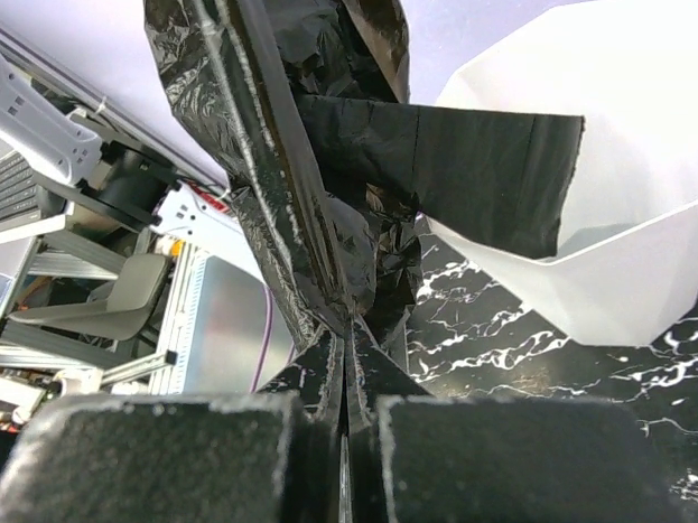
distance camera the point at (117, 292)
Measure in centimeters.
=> 219.8 centimeters
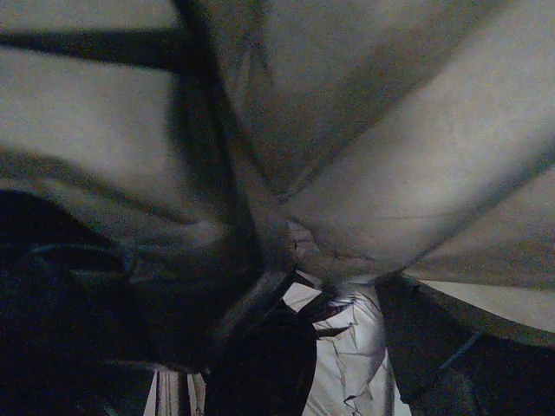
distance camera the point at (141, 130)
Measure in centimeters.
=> 11.9 centimeters
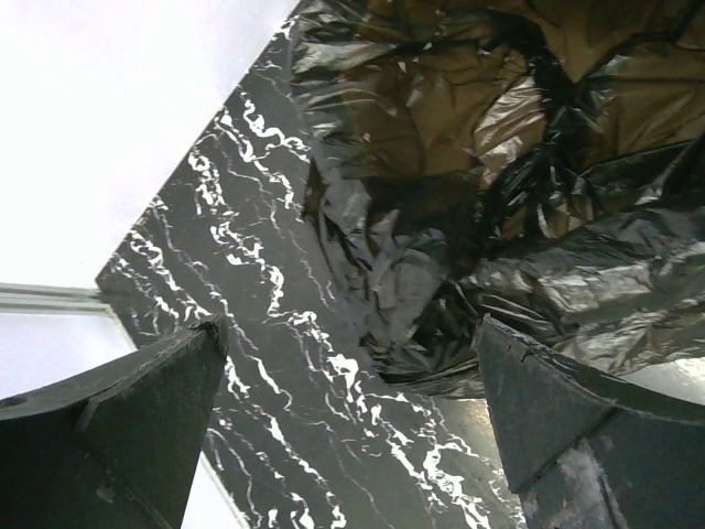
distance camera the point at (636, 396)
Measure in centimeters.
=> 7.7 centimeters
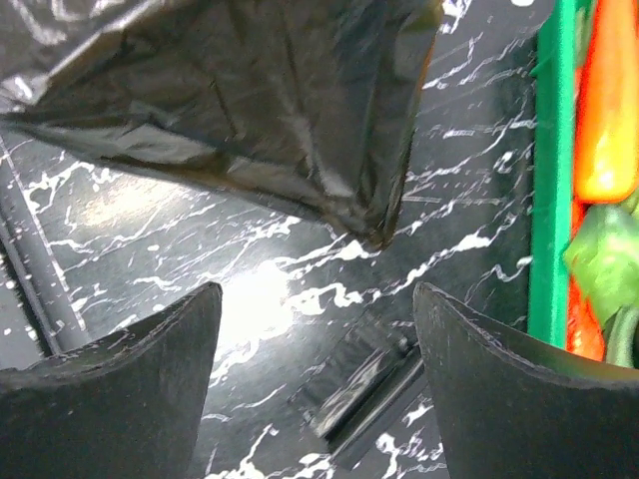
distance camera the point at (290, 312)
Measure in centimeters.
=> 35.6 centimeters
